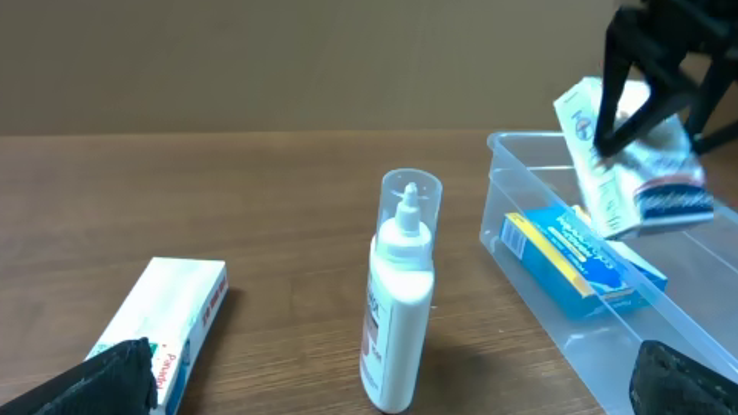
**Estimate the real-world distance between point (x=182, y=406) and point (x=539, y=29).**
603 millimeters.

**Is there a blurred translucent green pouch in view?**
No.

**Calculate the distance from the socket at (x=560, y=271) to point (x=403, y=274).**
I can't answer that: there isn't a socket in the photo.

